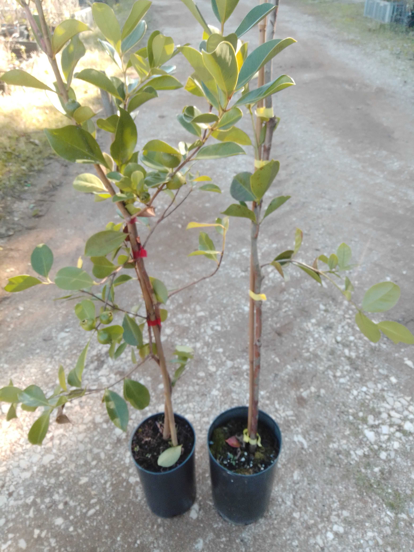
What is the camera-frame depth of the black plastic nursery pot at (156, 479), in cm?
141.6
